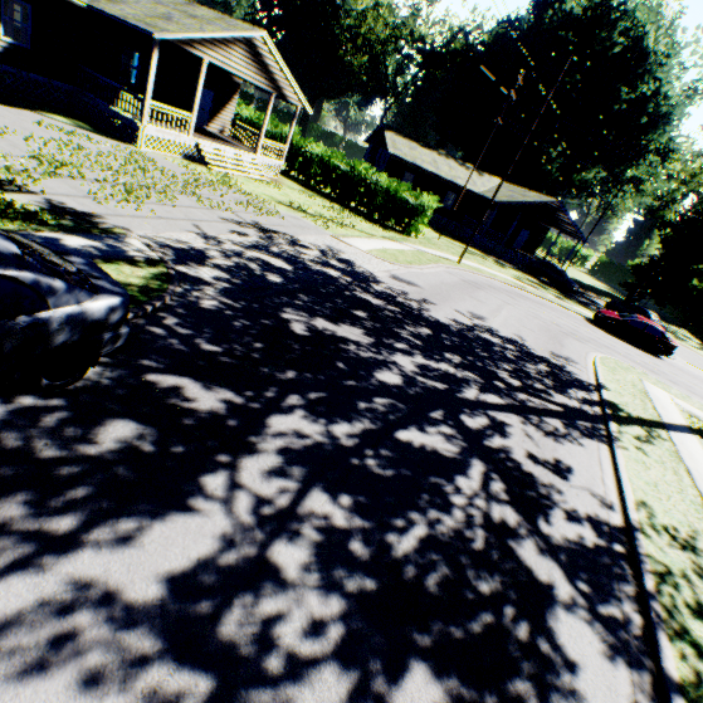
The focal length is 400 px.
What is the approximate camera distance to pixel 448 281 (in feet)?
66.1

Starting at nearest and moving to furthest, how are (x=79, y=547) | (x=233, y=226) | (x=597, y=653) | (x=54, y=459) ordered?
1. (x=79, y=547)
2. (x=54, y=459)
3. (x=597, y=653)
4. (x=233, y=226)

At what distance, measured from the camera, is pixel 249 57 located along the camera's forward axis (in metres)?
20.0

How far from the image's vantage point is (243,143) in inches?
1067

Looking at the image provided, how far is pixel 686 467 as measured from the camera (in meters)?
10.9

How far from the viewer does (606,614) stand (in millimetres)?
5470

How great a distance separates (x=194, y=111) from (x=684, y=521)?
23.4 metres

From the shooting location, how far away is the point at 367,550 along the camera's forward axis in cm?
481

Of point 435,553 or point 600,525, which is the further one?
point 600,525

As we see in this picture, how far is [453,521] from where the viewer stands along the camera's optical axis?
579 centimetres

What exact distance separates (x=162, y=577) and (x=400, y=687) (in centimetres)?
238

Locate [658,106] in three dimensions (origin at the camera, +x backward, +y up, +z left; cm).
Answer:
(-4987, 3066, -3830)

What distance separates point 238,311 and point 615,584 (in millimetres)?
8076

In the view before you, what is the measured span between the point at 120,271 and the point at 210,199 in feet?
28.4

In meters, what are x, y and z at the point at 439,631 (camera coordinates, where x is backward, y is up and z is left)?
(-4.30, -2.96, -0.93)

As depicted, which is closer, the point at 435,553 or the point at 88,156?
the point at 435,553

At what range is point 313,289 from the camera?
450 inches

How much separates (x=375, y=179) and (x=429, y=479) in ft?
83.3

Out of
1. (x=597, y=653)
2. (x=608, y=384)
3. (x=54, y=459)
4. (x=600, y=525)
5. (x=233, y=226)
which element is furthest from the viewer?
(x=608, y=384)

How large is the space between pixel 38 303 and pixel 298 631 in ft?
14.1

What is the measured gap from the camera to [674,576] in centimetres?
658

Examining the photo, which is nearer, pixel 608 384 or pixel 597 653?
pixel 597 653

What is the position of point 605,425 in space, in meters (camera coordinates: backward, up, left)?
(-11.51, -2.11, -7.24)
